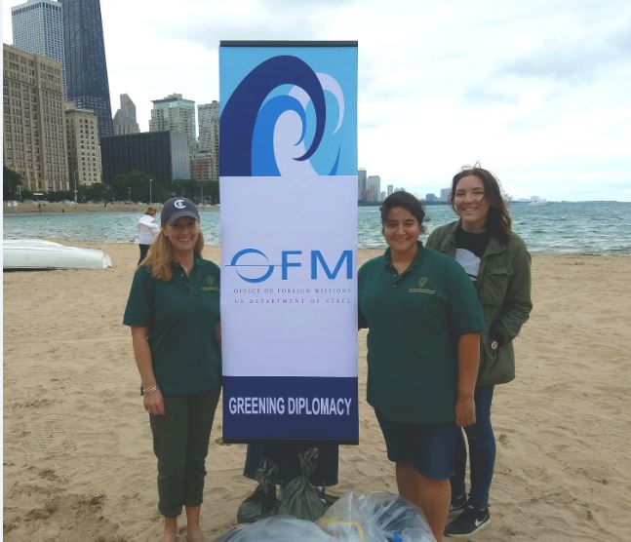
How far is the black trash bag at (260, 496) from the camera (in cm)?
261.9
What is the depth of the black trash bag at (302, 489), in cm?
240.7
